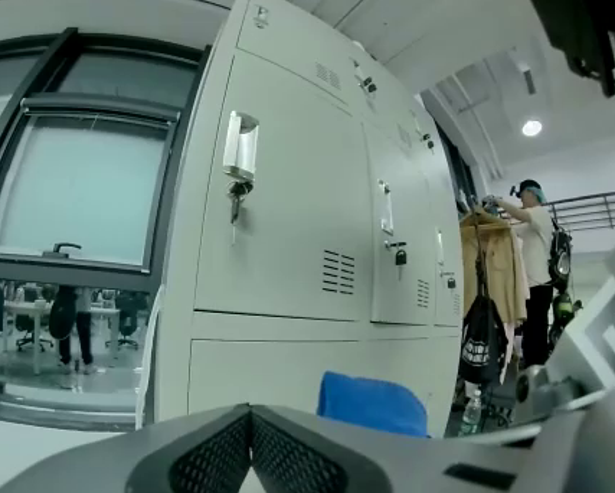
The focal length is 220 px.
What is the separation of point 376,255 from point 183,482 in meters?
0.403

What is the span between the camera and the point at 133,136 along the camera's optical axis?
85.1cm

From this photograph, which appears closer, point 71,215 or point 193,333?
point 193,333

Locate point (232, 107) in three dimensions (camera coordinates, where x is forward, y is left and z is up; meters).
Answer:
(0.286, 0.095, 0.204)

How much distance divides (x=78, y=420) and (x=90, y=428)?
6.3 centimetres

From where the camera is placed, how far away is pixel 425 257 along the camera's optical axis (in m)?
0.543

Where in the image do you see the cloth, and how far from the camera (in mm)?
[372, 400], 110 mm

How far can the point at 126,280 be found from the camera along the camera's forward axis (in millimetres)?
652

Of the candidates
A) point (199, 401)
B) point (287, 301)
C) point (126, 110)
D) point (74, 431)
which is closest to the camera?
point (199, 401)

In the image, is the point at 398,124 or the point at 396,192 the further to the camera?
the point at 398,124

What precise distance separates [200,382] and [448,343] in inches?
27.91

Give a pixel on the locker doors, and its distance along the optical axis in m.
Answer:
(285,199), 0.302 m

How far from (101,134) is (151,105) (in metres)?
0.292

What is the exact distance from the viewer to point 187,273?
200 mm

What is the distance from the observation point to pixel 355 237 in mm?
376

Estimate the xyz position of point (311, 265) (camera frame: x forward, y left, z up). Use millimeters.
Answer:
(305, -6, -27)

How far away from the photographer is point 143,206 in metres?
0.796

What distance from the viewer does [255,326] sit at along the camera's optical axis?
23.4cm

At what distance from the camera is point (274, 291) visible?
260mm
